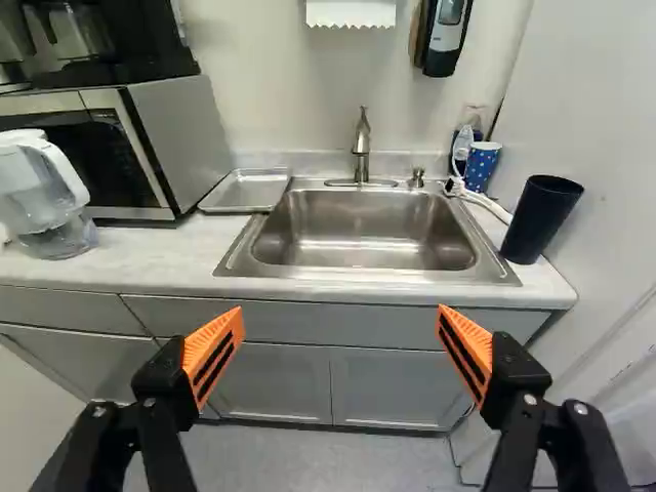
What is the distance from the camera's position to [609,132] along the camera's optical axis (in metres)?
0.401

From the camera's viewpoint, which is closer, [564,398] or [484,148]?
[564,398]

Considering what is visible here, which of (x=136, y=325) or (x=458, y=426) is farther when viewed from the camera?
(x=458, y=426)

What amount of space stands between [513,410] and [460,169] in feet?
2.859

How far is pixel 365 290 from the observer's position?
486 mm

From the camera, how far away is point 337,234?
92.7 cm

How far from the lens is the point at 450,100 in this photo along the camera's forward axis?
0.793m

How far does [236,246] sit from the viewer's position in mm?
592

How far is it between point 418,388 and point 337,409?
1.024ft

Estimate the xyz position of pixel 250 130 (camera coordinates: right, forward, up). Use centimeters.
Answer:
(-31.6, 88.3, 45.4)

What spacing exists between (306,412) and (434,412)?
0.453 meters

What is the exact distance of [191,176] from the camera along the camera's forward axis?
0.685m

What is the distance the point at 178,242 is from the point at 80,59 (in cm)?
47.8

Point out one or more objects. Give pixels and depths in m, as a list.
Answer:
- shallow metal tray [247,192]: 0.824 m
- blue dotted cup [483,164]: 0.733 m
- steel sink [364,230]: 0.913 m
- microwave [98,154]: 0.540 m

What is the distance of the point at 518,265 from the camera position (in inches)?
20.56

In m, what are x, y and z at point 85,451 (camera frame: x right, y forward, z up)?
(-0.091, 0.083, -0.071)

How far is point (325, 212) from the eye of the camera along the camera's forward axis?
88.8 cm
